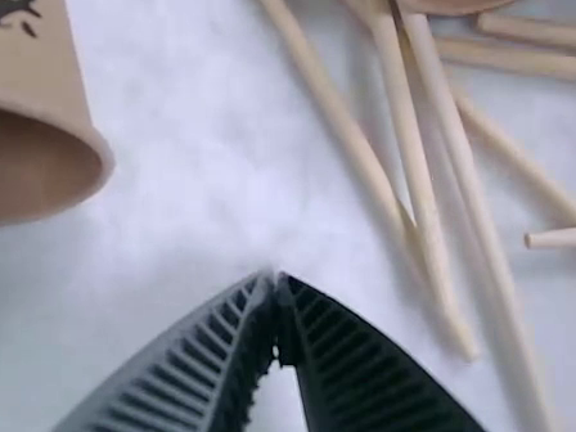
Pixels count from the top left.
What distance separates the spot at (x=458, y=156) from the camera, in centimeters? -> 13.3 centimeters.
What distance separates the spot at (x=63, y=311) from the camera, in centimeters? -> 14.2 centimeters.
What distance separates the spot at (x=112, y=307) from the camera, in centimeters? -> 14.1 centimeters.
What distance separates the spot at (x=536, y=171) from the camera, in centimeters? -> 13.3 centimeters.
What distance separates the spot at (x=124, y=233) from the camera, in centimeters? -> 14.2 centimeters.
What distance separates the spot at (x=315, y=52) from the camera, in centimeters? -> 14.3 centimeters.
